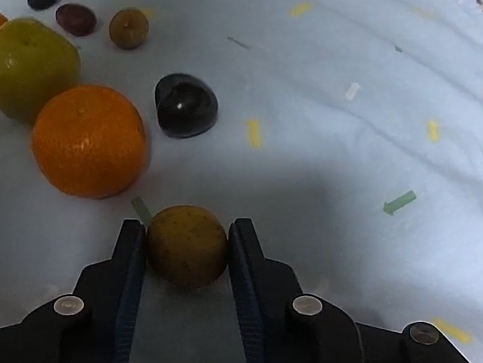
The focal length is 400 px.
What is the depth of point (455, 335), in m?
0.097
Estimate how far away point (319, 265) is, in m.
0.126
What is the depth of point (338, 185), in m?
0.149
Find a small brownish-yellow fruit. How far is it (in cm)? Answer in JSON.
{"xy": [188, 244], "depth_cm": 11.1}
